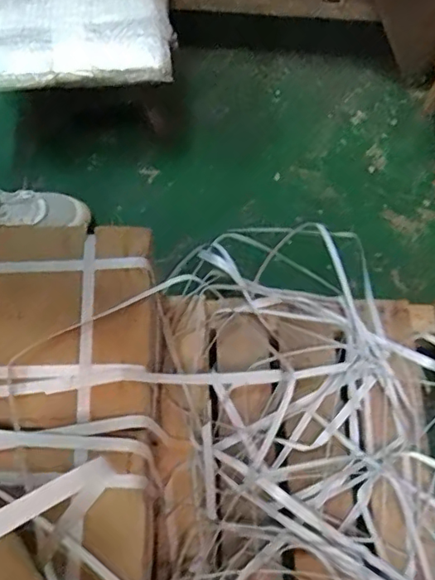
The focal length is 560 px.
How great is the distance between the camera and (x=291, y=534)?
65.6cm

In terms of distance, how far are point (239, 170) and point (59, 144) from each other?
34.1cm

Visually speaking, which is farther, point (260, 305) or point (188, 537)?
point (260, 305)

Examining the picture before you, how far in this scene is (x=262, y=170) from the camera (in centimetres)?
104.6

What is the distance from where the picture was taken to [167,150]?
3.367ft

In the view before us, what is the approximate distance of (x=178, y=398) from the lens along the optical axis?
27.46 inches

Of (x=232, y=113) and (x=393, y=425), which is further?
(x=232, y=113)

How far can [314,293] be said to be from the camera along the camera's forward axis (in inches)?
31.08

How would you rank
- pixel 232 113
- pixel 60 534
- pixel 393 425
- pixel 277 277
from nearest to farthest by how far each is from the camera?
pixel 60 534 → pixel 393 425 → pixel 277 277 → pixel 232 113

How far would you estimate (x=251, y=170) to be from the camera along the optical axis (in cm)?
104.8

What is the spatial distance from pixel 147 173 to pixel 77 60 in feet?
0.798

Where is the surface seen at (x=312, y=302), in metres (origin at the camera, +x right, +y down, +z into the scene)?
(0.132, 0.016, 0.783)

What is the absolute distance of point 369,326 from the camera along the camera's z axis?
79.1cm

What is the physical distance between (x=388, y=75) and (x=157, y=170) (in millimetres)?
478

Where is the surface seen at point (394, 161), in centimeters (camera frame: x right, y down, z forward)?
(33.8, -24.5, 107.2)

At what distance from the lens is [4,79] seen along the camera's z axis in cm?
77.5

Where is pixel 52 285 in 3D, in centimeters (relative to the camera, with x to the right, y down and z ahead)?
(-17.0, -0.5, 57.0)

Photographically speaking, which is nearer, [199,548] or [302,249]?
[199,548]

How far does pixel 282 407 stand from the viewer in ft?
2.280

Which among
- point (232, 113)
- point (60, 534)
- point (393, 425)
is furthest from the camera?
point (232, 113)

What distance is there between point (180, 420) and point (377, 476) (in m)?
0.246

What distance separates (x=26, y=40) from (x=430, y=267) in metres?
0.733

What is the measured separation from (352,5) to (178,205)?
1.571ft
